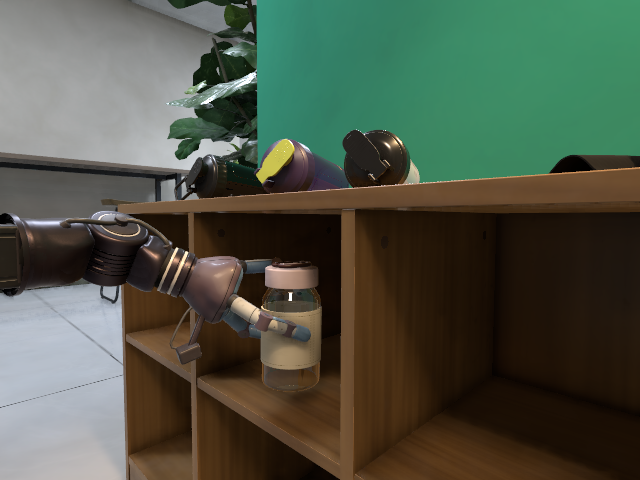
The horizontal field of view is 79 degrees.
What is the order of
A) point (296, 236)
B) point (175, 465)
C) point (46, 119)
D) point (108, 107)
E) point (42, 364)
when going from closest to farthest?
point (296, 236) < point (175, 465) < point (42, 364) < point (46, 119) < point (108, 107)

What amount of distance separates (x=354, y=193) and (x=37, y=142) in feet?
12.636

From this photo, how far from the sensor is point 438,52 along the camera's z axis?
69.4 cm

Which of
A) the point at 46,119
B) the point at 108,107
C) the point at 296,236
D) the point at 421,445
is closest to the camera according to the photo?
the point at 421,445

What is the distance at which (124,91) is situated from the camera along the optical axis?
3.722 m

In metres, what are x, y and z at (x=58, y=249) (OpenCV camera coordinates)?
(-0.266, 0.010, 0.392)

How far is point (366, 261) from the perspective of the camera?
0.385 meters

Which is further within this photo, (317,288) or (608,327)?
(317,288)

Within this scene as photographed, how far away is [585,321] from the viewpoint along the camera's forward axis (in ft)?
1.760

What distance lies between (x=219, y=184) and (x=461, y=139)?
1.454 ft

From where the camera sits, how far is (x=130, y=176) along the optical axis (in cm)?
347.2

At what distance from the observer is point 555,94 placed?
56.7cm

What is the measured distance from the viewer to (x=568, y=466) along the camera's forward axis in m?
0.397

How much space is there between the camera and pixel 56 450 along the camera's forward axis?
3.306 ft

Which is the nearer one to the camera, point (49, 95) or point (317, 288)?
point (317, 288)

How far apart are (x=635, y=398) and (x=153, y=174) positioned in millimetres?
3775

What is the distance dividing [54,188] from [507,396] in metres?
3.869

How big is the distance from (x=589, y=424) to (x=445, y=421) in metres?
0.177

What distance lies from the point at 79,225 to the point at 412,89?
0.603m

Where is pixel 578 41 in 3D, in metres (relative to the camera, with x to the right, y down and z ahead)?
(0.365, -0.280, 0.544)

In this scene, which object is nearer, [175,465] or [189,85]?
[175,465]

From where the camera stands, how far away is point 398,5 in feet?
2.458

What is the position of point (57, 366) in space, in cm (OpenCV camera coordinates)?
(-107.5, 51.8, 157.8)
